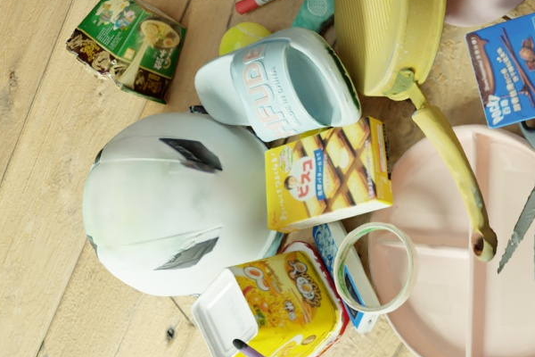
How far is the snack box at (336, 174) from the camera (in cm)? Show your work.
Edge pixels: (266, 189), (387, 160)
Real size ≈ 12.6 cm
Size in the image = sqrt((387 - 266)^2 + (189 - 160)^2) = 124 px
Focal length ≈ 820 px
Distance from the camera = focal length * real size / size in the image = 820 * 12.6 / 124 = 83.3 cm
